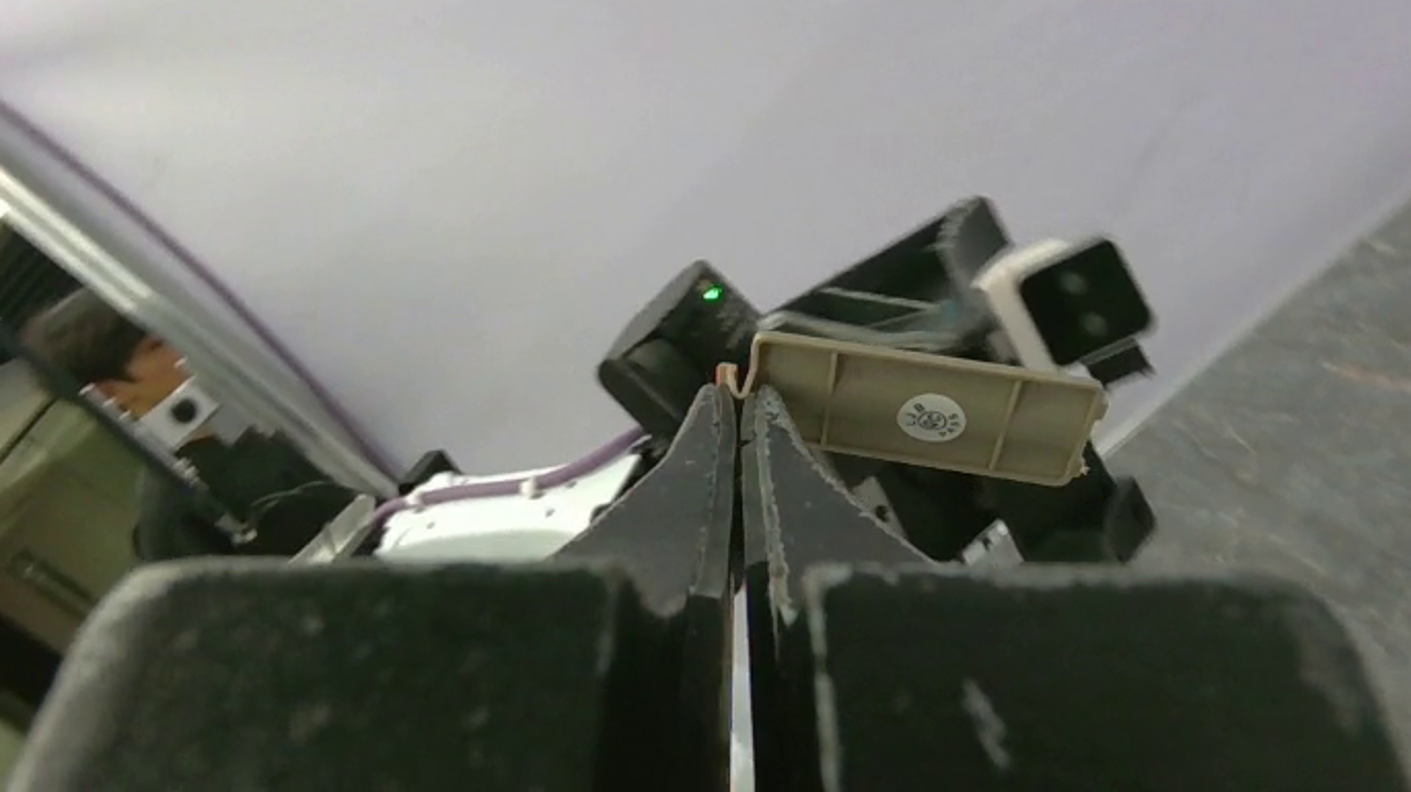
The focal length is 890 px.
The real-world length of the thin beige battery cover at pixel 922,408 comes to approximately 0.056 meters.
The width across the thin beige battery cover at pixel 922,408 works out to 0.018 meters.
